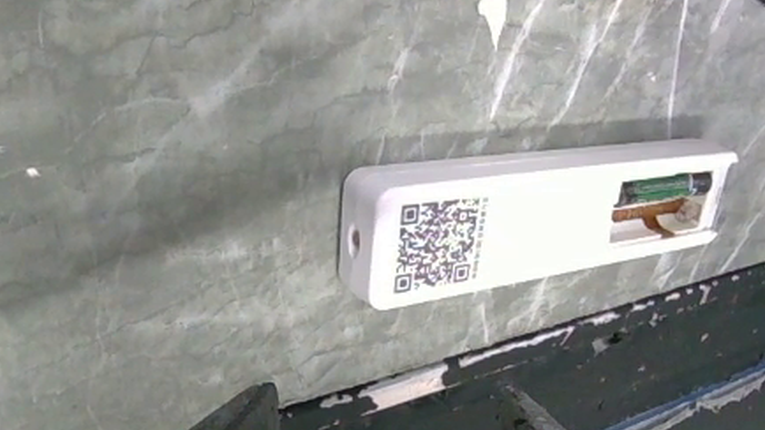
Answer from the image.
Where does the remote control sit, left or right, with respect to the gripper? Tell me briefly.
My answer: right.
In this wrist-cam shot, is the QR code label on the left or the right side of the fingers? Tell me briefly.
Right.
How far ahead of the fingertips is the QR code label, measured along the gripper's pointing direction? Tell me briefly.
Something like 66mm.
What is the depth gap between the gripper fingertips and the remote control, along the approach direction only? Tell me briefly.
Around 78mm to go.
